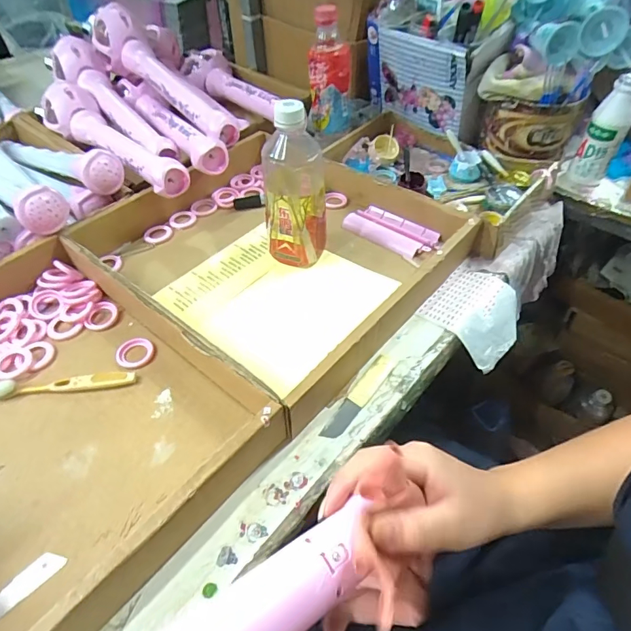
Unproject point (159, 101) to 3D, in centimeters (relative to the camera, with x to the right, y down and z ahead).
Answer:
(-24.5, -33.5, 70.6)

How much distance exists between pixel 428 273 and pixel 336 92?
35.1 cm

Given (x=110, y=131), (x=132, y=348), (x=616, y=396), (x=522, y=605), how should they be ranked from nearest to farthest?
(x=522, y=605), (x=132, y=348), (x=110, y=131), (x=616, y=396)

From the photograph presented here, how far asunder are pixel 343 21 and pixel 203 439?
66.1 centimetres

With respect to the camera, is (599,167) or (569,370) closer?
(599,167)

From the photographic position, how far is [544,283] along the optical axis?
2.322 ft

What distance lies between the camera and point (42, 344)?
0.480 metres

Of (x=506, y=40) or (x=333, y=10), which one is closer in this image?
(x=333, y=10)

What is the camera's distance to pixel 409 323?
506 mm

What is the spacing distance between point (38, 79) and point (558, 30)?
38.45 inches

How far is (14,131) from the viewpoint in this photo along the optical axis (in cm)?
73.2

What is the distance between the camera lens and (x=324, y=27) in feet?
2.016

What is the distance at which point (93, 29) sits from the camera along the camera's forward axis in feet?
2.403

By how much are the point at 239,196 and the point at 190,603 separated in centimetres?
51.2

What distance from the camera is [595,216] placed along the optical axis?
0.663m

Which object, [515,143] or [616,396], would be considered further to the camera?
[616,396]

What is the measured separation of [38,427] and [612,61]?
851 mm

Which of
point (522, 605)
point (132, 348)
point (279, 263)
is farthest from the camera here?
point (279, 263)

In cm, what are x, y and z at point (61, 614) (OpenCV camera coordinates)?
(-15.3, 18.1, 27.2)

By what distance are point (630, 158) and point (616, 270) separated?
0.239 metres

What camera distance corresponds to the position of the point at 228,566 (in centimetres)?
34.0

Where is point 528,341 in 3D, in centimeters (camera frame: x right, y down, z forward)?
(43.7, 5.3, 92.4)

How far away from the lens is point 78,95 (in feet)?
2.234
